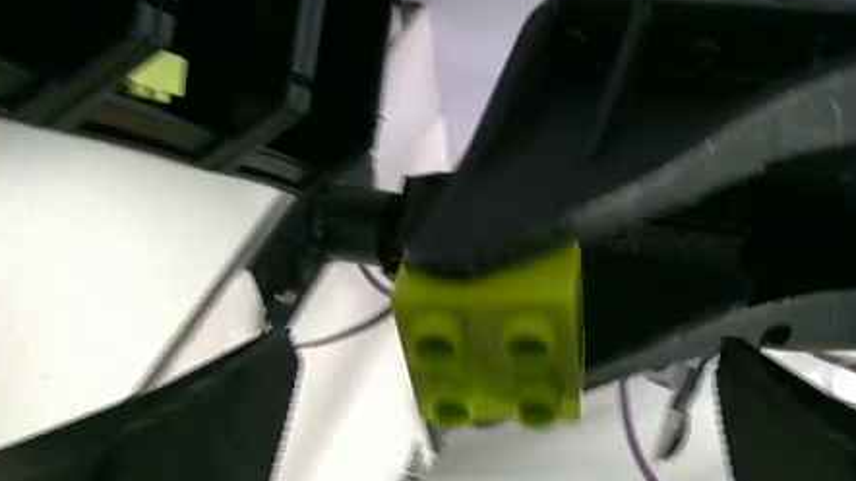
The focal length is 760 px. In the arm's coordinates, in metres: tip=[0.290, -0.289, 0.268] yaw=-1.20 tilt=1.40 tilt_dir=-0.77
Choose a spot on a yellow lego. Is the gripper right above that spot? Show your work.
Yellow lego: pixel (492, 344)
Spot straight below the gripper: (501, 343)
Gap right in the picture ~ -0.020 m
Gap up in the picture ~ 0.013 m
Picture right, in the arm's axes = (cos(yaw), sin(yaw)) = (cos(-1.20), sin(-1.20)) = (0.362, -0.932)
Picture up, in the arm's axes = (-sin(yaw), cos(yaw)) = (0.932, 0.362)
Move = gap right * picture right + gap up * picture up = -0.020 * (0.362, -0.932) + 0.013 * (0.932, 0.362) = (0.005, 0.023) m
Target = tip + move = (0.290, -0.289) + (0.005, 0.023) = (0.295, -0.266) m
Length of the move = sqrt(0.005**2 + 0.023**2) = 0.024 m
Lined up (within 0.02 m)? 0.024 >= 0.02, so no
